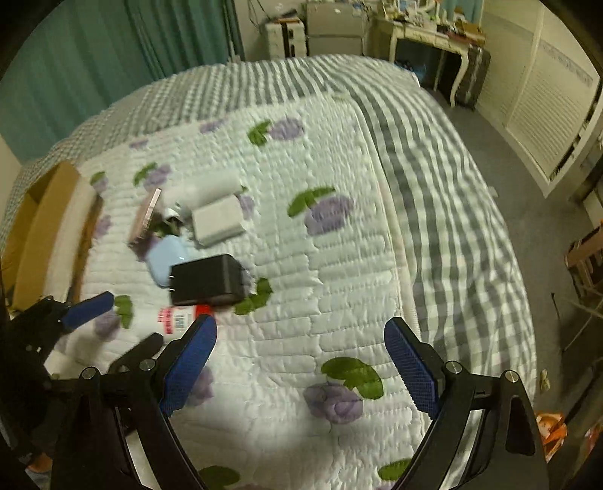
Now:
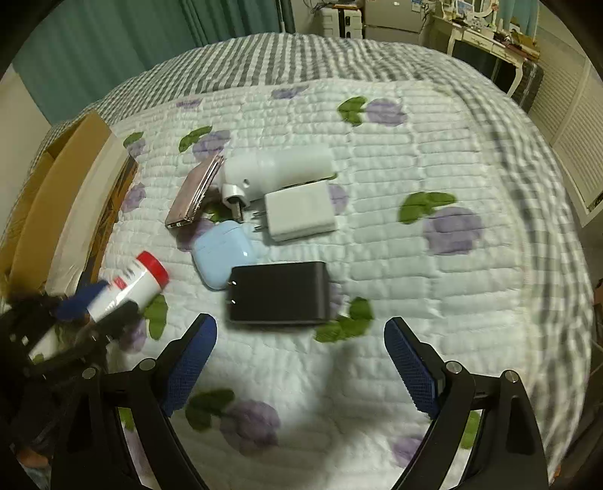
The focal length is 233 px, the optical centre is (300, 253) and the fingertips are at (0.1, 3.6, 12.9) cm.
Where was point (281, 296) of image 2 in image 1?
[202, 281]
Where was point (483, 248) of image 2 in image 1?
[351, 224]
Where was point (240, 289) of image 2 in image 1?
[176, 280]
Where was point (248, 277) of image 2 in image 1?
[180, 272]
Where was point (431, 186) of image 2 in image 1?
[318, 183]
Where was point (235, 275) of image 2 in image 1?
[172, 272]
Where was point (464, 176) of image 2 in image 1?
[347, 168]
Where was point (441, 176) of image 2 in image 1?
[327, 173]
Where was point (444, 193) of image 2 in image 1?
[327, 187]
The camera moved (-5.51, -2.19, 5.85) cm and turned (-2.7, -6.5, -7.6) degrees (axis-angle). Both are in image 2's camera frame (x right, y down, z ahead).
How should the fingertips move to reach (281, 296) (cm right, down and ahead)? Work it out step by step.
In image 1: (202, 281)
Lens distortion: too large to triangulate
Depth: about 14.0 cm
Right of the camera = (x - centre x) * depth / focal length = (281 - 300) * 14.0 / 233 = -1.1 cm
Down from the camera = (y - centre y) * depth / focal length = (296 - 253) * 14.0 / 233 = 2.6 cm
Offset = (right, down, depth) - fingertips = (-1.1, 2.6, 14.0) - (0.1, 3.6, 12.9) = (-1.2, -1.0, 1.1) cm
Would closing now pinch that exact spot? maybe
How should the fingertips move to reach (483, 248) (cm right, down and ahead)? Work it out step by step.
In image 1: (351, 224)
Lens distortion: too large to triangulate
Depth: about 12.2 cm
Right of the camera: about 12.3 cm
Down from the camera: about -0.3 cm
Offset = (right, down, depth) - fingertips = (12.3, -0.3, 12.2) - (0.1, 3.6, 12.9) = (12.2, -3.9, -0.7) cm
Would closing now pinch that exact spot? no
